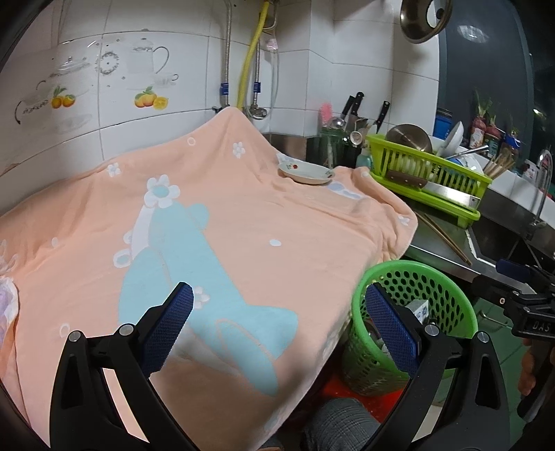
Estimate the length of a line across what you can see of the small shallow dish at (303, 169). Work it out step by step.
True span ≈ 18.0 cm
Edge pixels: (278, 167), (332, 178)
Span in pixels = √((332 - 278)² + (178 - 167)²) = 55 px
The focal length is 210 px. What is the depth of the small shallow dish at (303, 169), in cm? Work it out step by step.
Distance = focal length · true span / span in pixels = 210 · 18.0 / 55 = 68.7 cm
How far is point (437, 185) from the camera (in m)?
0.464
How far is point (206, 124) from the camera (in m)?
0.547
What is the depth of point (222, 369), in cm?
18.0
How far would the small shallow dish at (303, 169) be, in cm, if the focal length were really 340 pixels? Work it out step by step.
Distance = focal length · true span / span in pixels = 340 · 18.0 / 55 = 111.3 cm
